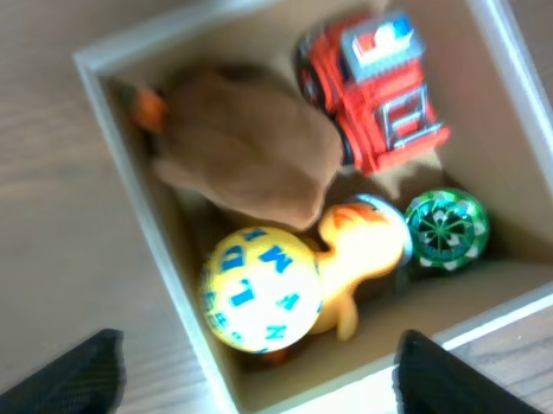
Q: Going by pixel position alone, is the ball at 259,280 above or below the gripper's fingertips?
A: Above.
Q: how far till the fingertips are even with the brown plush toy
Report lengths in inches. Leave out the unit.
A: 4.7
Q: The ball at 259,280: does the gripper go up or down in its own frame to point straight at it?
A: down
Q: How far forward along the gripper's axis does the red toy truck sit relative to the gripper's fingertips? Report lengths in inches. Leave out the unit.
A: 5.9
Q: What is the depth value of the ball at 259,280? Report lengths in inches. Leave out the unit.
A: 7.2
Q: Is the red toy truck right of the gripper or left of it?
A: right
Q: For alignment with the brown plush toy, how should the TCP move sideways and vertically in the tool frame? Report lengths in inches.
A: left by 0.1 / up by 0.7
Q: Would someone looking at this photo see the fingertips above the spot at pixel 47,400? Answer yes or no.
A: Yes.
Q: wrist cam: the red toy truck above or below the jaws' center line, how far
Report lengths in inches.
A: up by 1.9
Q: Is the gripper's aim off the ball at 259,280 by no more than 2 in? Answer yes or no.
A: Yes.
